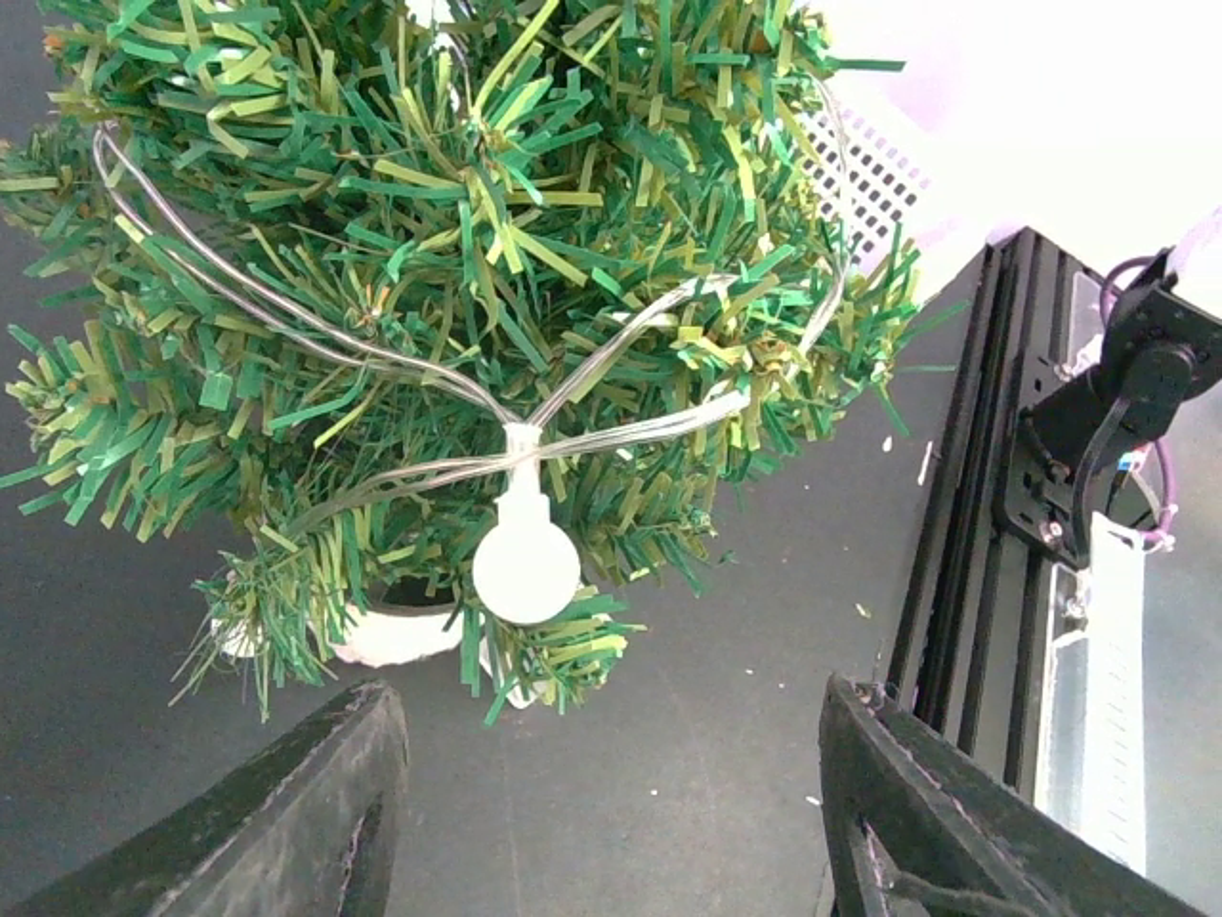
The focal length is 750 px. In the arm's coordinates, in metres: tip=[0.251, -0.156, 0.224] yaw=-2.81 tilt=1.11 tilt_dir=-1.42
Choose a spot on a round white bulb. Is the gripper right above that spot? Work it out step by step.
Round white bulb: pixel (524, 564)
Where the gripper would land: (406, 896)
Gap right in the image ≈ -0.013 m, ignoring height (the point only appears right of the landing spot because of the viewpoint)
Gap up in the image ≈ 0.023 m
Image right, in the arm's axes = (cos(yaw), sin(yaw)) = (cos(-2.81), sin(-2.81)) = (-0.946, -0.326)
Image up, in the arm's axes = (-sin(yaw), cos(yaw)) = (0.326, -0.946)
Move = gap right × image right + gap up × image up = -0.013 × (-0.946, -0.326) + 0.023 × (0.326, -0.946) = (0.020, -0.018) m
Target = tip + move = (0.251, -0.156) + (0.020, -0.018) = (0.271, -0.174) m
Length of the move = √(0.020² + (-0.018)²) = 0.027 m
Lined up (within 0.02 m)? 0.027 ≥ 0.02, so no
